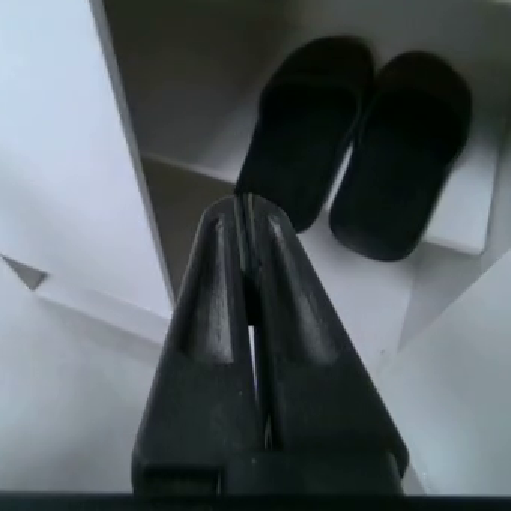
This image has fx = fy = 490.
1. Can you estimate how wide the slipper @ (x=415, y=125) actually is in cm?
~7.9 cm.
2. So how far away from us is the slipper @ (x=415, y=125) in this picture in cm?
~40.2 cm.
